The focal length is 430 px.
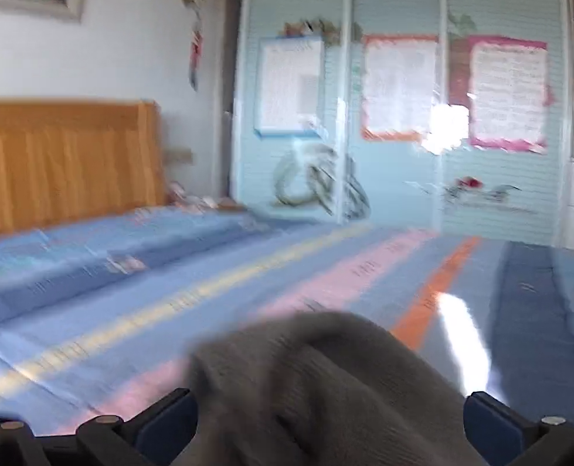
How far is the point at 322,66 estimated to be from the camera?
2.549m

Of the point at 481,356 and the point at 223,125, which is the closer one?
the point at 481,356

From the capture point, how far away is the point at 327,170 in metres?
2.637

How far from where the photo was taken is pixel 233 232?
4.850 feet

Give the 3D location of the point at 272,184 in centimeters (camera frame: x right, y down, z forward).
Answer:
(-9.2, -31.0, 280.3)

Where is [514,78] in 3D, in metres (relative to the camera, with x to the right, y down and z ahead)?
(1.216, -0.896, 2.087)

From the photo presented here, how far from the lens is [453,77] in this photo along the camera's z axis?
2.239 m

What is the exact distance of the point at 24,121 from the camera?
4.705 feet

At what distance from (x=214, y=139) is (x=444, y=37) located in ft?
5.118

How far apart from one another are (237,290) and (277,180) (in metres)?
1.968

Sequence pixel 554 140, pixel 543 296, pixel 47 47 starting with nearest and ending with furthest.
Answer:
pixel 543 296 < pixel 47 47 < pixel 554 140

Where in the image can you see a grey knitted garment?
(332, 407)

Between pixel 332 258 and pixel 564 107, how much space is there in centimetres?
179.2

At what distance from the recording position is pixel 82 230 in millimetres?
1493

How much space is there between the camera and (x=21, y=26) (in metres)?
1.458

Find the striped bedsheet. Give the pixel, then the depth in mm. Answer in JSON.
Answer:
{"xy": [537, 308], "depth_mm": 740}

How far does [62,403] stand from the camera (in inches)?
17.41

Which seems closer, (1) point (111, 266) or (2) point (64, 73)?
(1) point (111, 266)

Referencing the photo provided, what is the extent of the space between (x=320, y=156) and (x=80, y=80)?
1.462m
